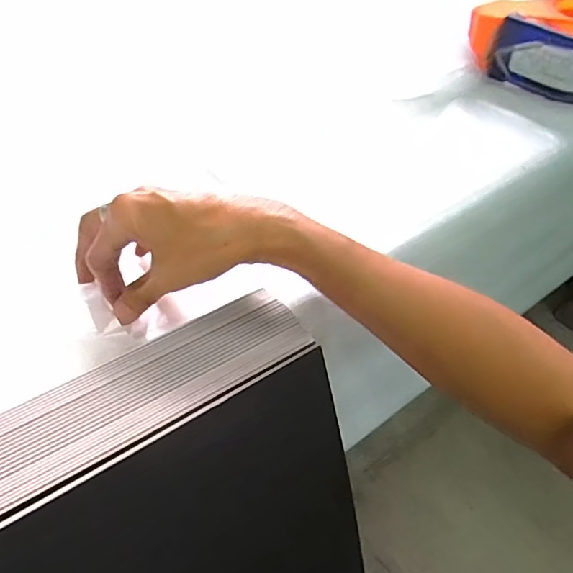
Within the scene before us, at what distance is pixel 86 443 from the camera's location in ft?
0.803

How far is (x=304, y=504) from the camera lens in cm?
51.2

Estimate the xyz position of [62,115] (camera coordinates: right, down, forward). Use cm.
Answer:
(-29.1, -20.9, 70.5)

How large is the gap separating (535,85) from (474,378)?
389mm

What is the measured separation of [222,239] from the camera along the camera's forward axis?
281mm

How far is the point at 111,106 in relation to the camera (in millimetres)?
738

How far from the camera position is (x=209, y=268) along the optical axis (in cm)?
29.4

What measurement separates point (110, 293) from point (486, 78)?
1.535 feet

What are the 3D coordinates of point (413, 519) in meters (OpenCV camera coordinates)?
(0.276, 0.516, 1.042)

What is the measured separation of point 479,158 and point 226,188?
0.362m

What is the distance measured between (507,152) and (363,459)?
827 mm

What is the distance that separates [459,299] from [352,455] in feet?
3.204

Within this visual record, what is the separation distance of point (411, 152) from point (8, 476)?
58.8 centimetres

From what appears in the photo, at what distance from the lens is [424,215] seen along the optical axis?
682 mm

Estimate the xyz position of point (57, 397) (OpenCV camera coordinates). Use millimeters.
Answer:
(-122, 62, 265)

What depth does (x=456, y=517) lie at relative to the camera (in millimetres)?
1076

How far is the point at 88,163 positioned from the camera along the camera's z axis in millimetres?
719

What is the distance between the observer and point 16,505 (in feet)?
0.716
